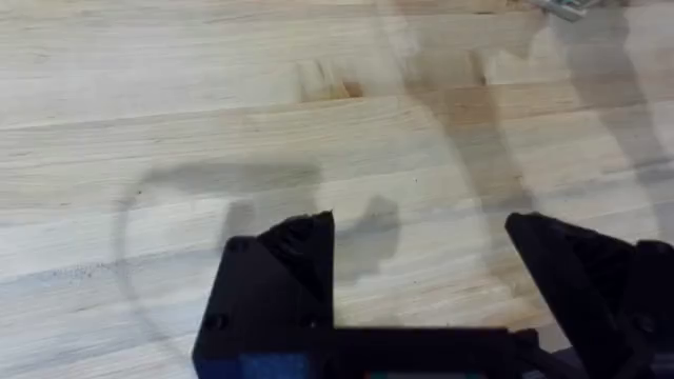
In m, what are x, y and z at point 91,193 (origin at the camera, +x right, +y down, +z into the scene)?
(-0.239, 0.000, 0.377)

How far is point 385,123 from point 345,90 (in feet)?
0.200

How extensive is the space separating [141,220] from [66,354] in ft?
0.476

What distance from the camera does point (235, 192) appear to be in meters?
0.410

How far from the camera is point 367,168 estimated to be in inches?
17.53

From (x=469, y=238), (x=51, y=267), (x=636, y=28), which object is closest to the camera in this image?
(x=51, y=267)

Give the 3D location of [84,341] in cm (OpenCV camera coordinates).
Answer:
(-24.5, 14.5, 37.6)

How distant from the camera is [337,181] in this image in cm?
43.7

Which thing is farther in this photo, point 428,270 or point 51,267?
point 428,270

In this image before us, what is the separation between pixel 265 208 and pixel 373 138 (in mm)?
148

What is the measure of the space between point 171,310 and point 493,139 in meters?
0.424

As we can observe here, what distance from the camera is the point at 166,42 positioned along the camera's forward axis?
0.393 meters

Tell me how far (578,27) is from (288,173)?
44.0 cm

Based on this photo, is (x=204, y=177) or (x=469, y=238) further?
(x=469, y=238)

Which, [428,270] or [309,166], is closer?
[309,166]

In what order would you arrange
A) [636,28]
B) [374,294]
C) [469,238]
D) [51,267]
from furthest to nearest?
[636,28]
[469,238]
[374,294]
[51,267]

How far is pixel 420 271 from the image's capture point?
1.516 feet

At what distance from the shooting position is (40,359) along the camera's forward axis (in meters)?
0.367

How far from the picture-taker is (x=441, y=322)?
469mm

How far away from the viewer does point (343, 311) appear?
0.439 metres

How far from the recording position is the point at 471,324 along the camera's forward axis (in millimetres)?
480

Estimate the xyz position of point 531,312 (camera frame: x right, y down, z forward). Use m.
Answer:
(0.257, 0.155, 0.500)

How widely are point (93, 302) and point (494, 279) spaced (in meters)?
0.454
